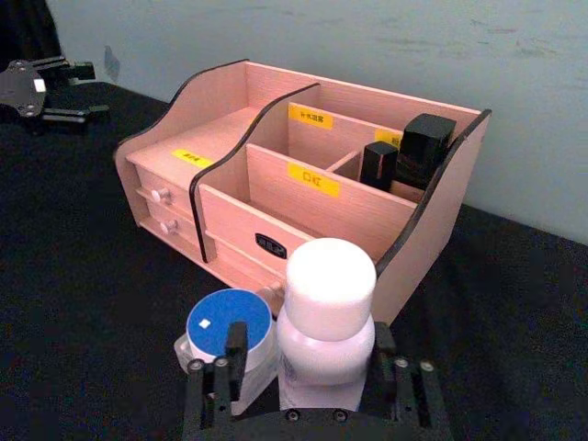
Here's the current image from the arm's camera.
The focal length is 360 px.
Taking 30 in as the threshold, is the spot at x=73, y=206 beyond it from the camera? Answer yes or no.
no

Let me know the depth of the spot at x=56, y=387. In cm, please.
The depth is 25.1 cm.

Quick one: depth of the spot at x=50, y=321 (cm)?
Its depth is about 29.5 cm.

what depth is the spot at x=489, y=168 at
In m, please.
Looks like 0.402 m.

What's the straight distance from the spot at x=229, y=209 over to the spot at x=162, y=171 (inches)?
approx 3.5 in

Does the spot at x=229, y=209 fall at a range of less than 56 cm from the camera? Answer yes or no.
yes

